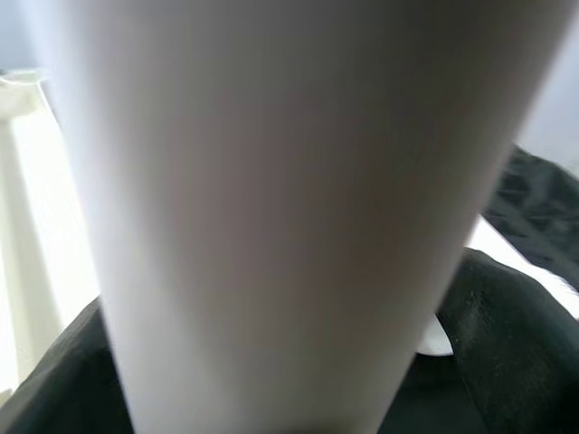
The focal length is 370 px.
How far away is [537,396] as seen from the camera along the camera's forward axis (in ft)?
0.198

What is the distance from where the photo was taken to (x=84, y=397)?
6.1 cm

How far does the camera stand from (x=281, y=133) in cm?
5.4

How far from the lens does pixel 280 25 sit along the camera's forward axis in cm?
4.7

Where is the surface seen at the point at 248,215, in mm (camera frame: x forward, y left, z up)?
(62, 7, -1)

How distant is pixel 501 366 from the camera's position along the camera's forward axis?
69 mm

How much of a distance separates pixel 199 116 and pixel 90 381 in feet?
0.159

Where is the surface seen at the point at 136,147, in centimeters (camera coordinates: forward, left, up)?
(6.1, 2.6, 1.1)

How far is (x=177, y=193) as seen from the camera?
2.47 inches

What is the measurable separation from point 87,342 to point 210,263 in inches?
0.98

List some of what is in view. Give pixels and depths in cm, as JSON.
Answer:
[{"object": "leg", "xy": [270, 198], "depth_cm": 5.9}]

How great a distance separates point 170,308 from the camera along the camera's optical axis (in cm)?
6.9

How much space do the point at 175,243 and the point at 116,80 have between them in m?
0.030

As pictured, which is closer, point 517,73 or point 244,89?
point 244,89

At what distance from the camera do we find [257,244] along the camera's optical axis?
6.3 cm
